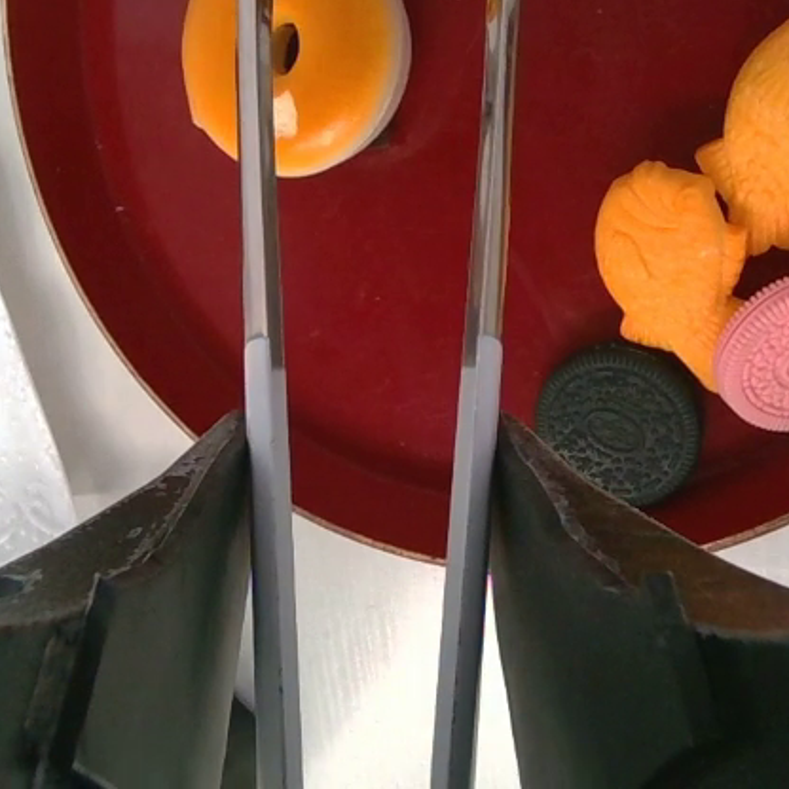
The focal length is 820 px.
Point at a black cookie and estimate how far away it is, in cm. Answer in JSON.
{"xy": [619, 401], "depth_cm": 22.4}
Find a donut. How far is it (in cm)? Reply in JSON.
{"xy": [338, 25], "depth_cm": 20.9}
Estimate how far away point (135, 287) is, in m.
0.29
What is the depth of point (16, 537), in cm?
33.7
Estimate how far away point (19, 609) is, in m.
0.06
